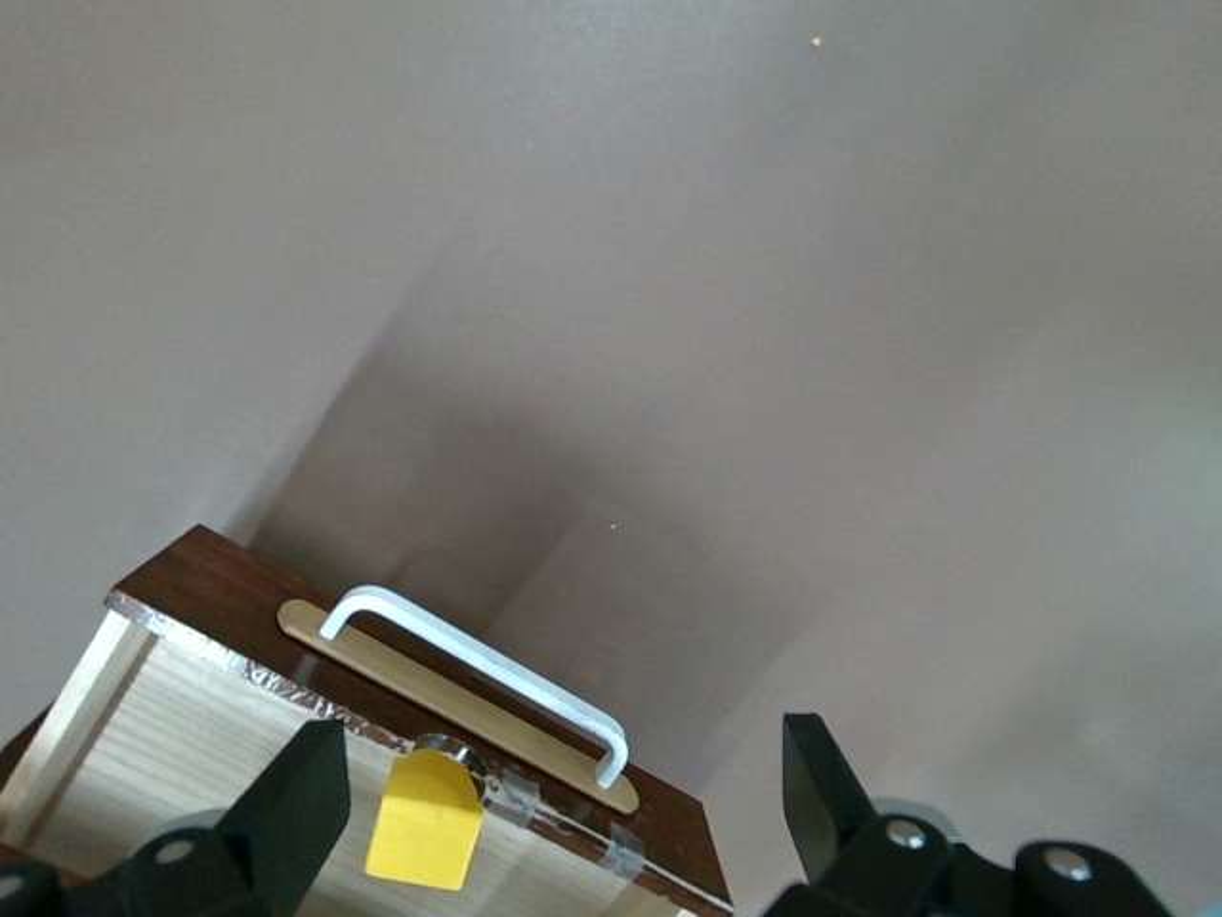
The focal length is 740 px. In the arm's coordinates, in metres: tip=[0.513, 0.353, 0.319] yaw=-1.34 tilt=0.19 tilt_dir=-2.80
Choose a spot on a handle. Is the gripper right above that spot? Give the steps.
Handle: pixel (375, 600)
Spot straight below the gripper: (581, 402)
Offset right in the image ≈ -0.096 m
Offset up in the image ≈ -0.058 m
Image right, in the arm's axes = (cos(yaw), sin(yaw)) = (cos(-1.34), sin(-1.34)) = (0.229, -0.973)
Image up, in the arm's axes = (-sin(yaw), cos(yaw)) = (0.973, 0.229)
Move = offset right × image right + offset up × image up = -0.096 × (0.229, -0.973) + (-0.058) × (0.973, 0.229) = (-0.078, 0.080) m
Goal = tip + move = (0.513, 0.353) + (-0.078, 0.080) = (0.435, 0.433) m
Length of the move = √((-0.078)² + 0.080²) = 0.112 m
Lined up (within 0.02 m)? 0.112 ≥ 0.02, so no
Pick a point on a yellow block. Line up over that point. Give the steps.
Yellow block: pixel (430, 816)
Spot straight below the gripper: (581, 402)
Offset right in the image ≈ -0.076 m
Offset up in the image ≈ -0.165 m
Image right, in the arm's axes = (cos(yaw), sin(yaw)) = (cos(-1.34), sin(-1.34)) = (0.229, -0.973)
Image up, in the arm's axes = (-sin(yaw), cos(yaw)) = (0.973, 0.229)
Move = offset right × image right + offset up × image up = -0.076 × (0.229, -0.973) + (-0.165) × (0.973, 0.229) = (-0.178, 0.036) m
Goal = tip + move = (0.513, 0.353) + (-0.178, 0.036) = (0.335, 0.389) m
Length of the move = √((-0.178)² + 0.036²) = 0.182 m
Already lined up (within 0.02 m)? 0.182 ≥ 0.02, so no
